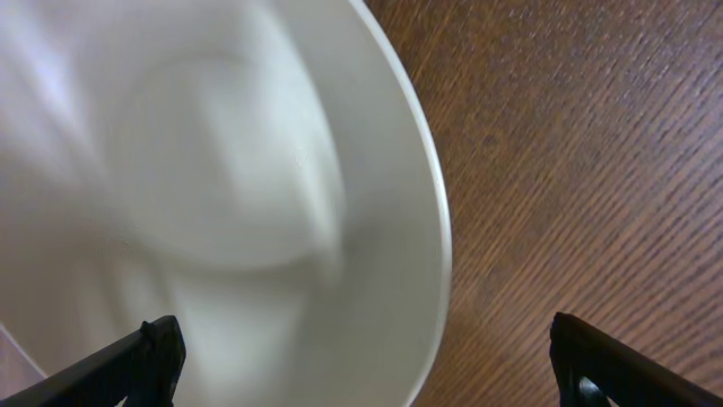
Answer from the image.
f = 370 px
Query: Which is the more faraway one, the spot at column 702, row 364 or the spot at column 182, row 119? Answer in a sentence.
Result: That's the spot at column 182, row 119.
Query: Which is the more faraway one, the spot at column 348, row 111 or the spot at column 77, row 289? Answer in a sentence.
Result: That's the spot at column 77, row 289.
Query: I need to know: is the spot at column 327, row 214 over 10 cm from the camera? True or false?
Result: True
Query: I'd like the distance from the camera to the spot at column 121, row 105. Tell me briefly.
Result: Roughly 16.0 cm from the viewpoint.
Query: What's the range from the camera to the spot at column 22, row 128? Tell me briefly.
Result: About 15.3 cm.
